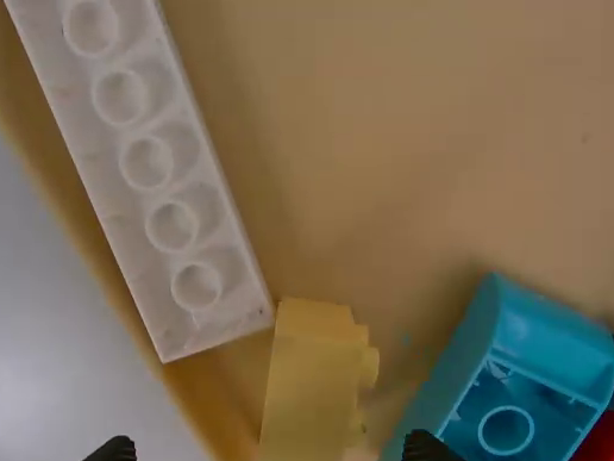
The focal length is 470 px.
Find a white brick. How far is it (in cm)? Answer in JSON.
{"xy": [142, 160], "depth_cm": 11.5}
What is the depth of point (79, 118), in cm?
11.2
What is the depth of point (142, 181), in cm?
11.5
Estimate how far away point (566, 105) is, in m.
0.115
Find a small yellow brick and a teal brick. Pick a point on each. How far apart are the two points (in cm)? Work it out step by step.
Small yellow brick: pixel (307, 406), depth ≈ 10.7 cm
Teal brick: pixel (508, 393), depth ≈ 11.2 cm
Difference in the image plane ≈ 4.9 cm
Depth difference = 11.2 - 10.7 = 0.5 cm
Total distance = sqrt(difference in the image plane^2 + depth difference^2) = sqrt(4.9^2 + 0.5^2) = 4.9 cm
